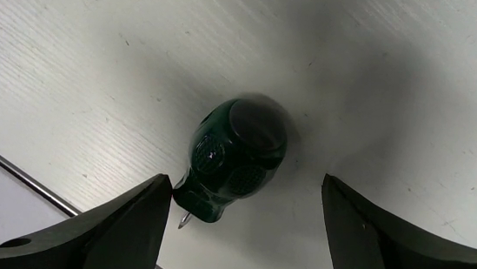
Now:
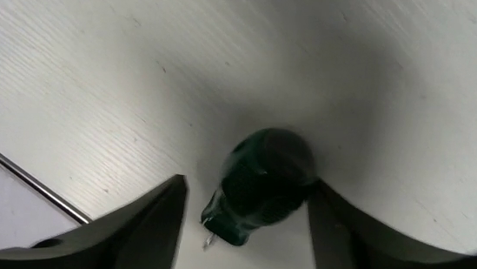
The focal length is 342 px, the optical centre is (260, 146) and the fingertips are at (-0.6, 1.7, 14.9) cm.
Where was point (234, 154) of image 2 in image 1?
[201, 126]
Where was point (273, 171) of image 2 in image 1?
[239, 140]
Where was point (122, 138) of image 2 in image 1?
[95, 119]
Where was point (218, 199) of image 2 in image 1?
[188, 174]
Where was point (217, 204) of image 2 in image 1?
[187, 179]
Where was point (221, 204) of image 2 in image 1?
[190, 178]
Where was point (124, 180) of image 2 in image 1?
[101, 164]
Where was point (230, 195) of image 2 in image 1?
[198, 168]
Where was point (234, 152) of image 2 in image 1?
[201, 124]
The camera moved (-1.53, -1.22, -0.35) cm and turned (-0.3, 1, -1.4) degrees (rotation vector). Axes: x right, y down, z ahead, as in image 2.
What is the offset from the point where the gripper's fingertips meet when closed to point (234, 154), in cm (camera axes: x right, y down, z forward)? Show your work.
Same point in image 1: (201, 126)
Lens distortion: small
Corrected for the turn = (201, 126) rotated by (0.3, -1, 1.4) degrees = (195, 123)
Disparity in x = 195 - 234 = -39 px
Pixels from centre = 195 - 260 = -65 px
Depth = (focal length × move right - pixels from centre × move ahead) / disparity = (342 × (-1.53) - (-65) × (-0.35)) / (-39) = (-523.26 - 22.75) / (-39) = -546.01 / (-39) = 14.0 cm
Right of the camera = (x - centre x) × depth / focal length = (234 - 260) × 14.0 / 342 = -1.1 cm
Down from the camera = (y - centre y) × depth / focal length = (154 - 146) × 14.0 / 342 = 0.3 cm
Offset = (right, down, depth) - fingertips = (-1.1, 0.3, 14.0) - (-0.6, 1.7, 14.9) = (-0.5, -1.4, -0.9) cm
Between the fingers? maybe
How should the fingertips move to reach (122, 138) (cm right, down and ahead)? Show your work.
Same point in image 1: (95, 119)
Lens distortion: small
Corrected for the turn = (95, 119) rotated by (0.3, -1, 1.4) degrees = (88, 113)
Disparity in x = 88 - 122 = -34 px
Pixels from centre = 88 - 260 = -172 px
Depth = (focal length × move right - pixels from centre × move ahead) / disparity = (342 × (-1.53) - (-172) × (-0.35)) / (-34) = (-523.26 - 60.2) / (-34) = -583.46 / (-34) = 17.2 cm
Right of the camera = (x - centre x) × depth / focal length = (122 - 260) × 17.2 / 342 = -6.9 cm
Down from the camera = (y - centre y) × depth / focal length = (138 - 146) × 17.2 / 342 = -0.4 cm
Offset = (right, down, depth) - fingertips = (-6.9, -0.4, 17.2) - (-0.6, 1.7, 14.9) = (-6.3, -2.1, 2.3) cm
Between the fingers? no
